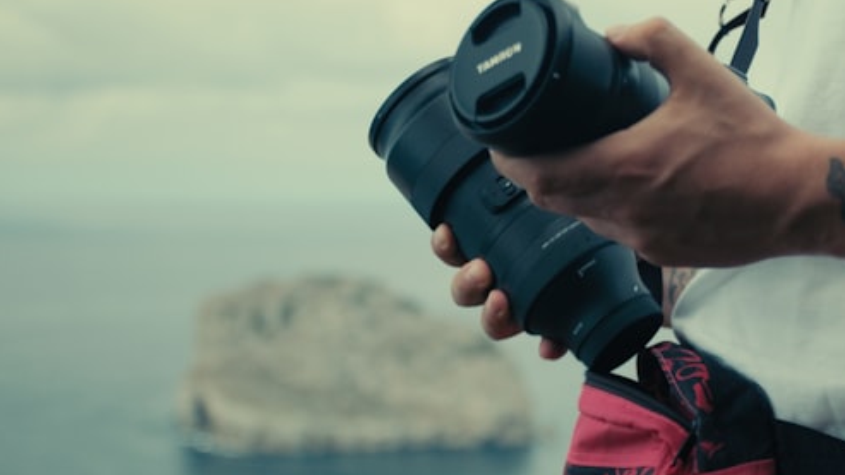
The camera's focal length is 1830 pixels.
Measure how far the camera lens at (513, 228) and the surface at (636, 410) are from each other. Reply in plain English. From the camera lens at (513, 228) to the surface at (636, 410) it is 0.108 m.
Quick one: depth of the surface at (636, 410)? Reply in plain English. The depth of the surface at (636, 410) is 0.901 m.
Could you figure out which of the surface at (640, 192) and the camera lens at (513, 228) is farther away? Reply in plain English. Given the surface at (640, 192) and the camera lens at (513, 228), the farther one from the lens is the camera lens at (513, 228).
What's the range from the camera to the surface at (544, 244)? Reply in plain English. From the viewpoint of this photo, the surface at (544, 244) is 0.891 m away.
